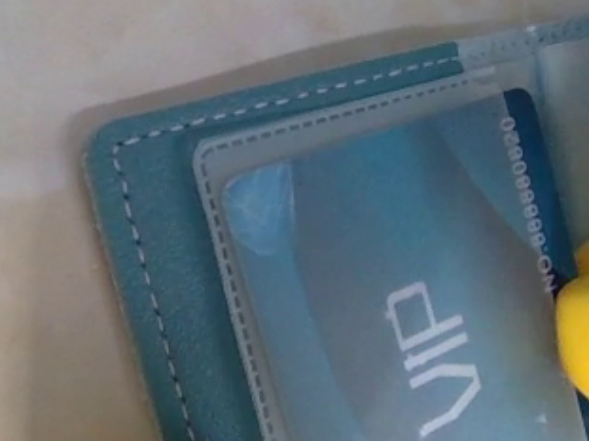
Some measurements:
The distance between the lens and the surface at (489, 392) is 110 mm.
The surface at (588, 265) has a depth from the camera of 121 mm.
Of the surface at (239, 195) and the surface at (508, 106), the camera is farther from the surface at (508, 106).
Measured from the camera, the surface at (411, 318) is 104 mm away.
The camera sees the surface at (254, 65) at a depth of 103 mm.
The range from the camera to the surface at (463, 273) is 109 mm.
